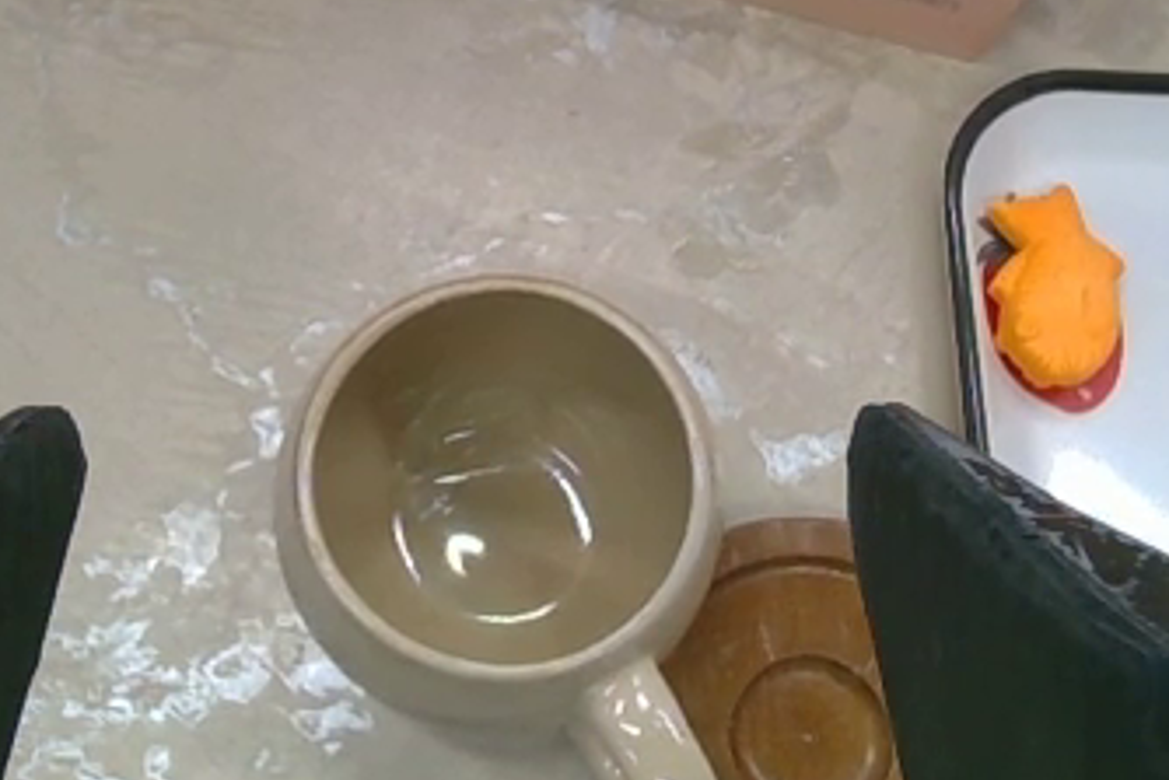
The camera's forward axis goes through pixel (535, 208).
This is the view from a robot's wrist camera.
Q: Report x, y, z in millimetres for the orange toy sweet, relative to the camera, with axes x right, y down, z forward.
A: (141, 25, 370)
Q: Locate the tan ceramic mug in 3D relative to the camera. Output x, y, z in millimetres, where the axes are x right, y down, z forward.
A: (-11, 79, 354)
